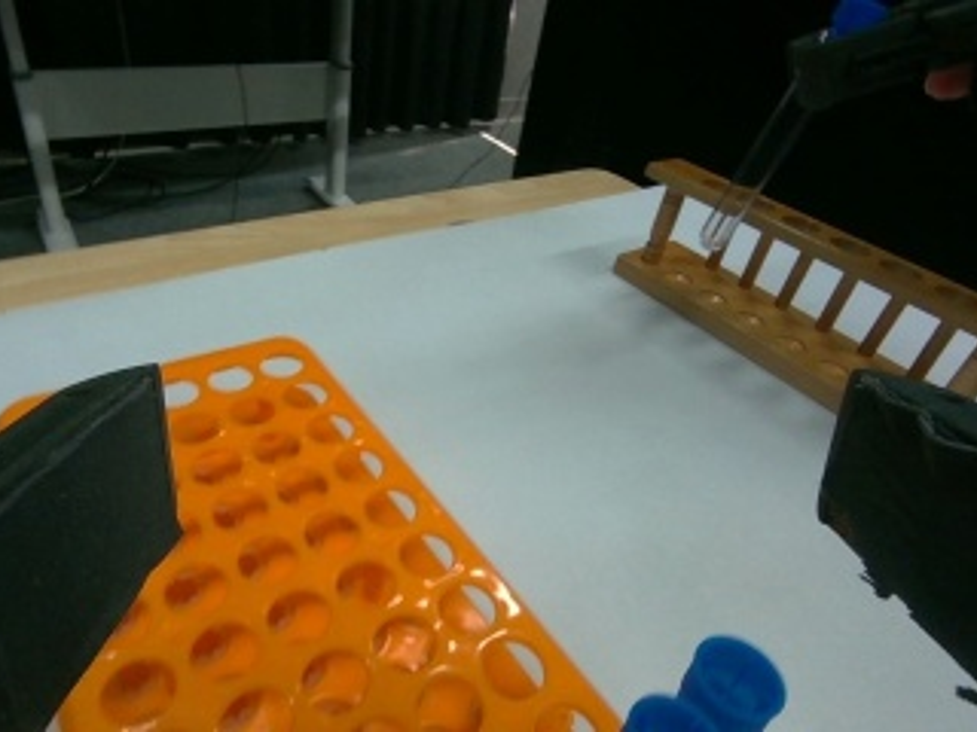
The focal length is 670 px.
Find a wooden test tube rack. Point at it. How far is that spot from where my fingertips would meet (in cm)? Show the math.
Where the fingertips would meet: pixel (490, 410), depth ~ 11.4 cm
Wooden test tube rack: pixel (786, 337), depth ~ 42.8 cm
Forward = object depth - fingertip depth = 42.8 - 11.4 = 31.4 cm
Right of the fingertips ~ 21.9 cm
Down from the fingertips ~ -2.7 cm
Straight-line distance = sqrt(forward**2 + right**2 + down**2) = sqrt(31.4**2 + 21.9**2 + (-2.7)**2) = 38.4 cm
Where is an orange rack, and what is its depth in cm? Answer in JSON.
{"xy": [328, 617], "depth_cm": 19.4}
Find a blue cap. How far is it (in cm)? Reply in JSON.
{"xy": [731, 684], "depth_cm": 12.0}
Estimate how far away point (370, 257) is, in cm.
46.8
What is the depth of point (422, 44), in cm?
237.0
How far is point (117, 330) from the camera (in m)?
0.366
